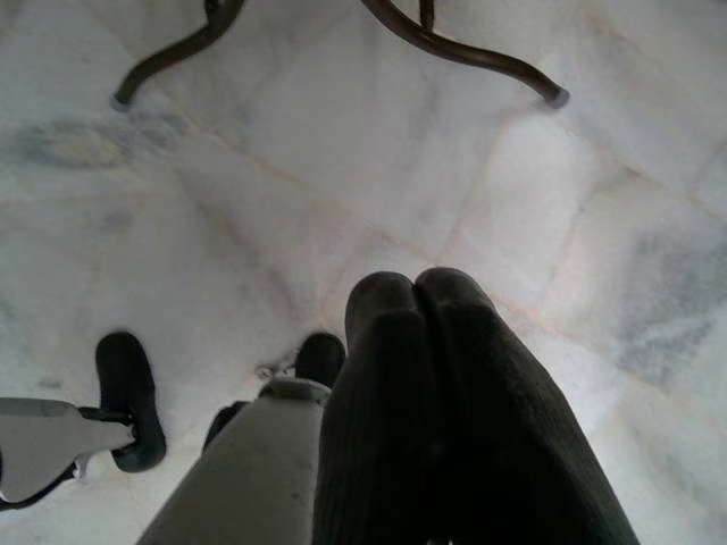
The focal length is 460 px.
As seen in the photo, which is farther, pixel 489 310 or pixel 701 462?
pixel 701 462

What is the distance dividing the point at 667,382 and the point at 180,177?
0.711 meters

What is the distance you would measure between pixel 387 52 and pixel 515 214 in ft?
0.902

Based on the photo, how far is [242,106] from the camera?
0.620m

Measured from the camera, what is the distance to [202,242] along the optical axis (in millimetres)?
626

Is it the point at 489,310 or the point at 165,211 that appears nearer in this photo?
the point at 489,310

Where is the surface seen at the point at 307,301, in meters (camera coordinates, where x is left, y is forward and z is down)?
(0.074, 0.622, 0.045)

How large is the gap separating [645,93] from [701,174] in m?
0.129

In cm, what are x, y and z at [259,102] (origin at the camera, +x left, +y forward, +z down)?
(13.9, 61.9, -22.4)

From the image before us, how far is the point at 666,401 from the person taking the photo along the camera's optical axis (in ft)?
2.000

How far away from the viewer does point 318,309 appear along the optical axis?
62.1 cm

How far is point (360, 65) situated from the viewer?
24.21 inches

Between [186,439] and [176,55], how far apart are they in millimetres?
522

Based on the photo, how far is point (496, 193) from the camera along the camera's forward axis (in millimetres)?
613

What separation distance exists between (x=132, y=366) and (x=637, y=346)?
2.219 ft

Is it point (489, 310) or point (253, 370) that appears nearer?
point (489, 310)

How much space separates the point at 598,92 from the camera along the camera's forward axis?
0.606m

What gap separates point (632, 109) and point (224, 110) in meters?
0.544

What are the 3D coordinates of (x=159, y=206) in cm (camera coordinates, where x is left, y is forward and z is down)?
(27.7, 62.7, -8.5)

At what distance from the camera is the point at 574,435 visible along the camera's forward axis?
2.46 inches

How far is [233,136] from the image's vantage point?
0.621 meters
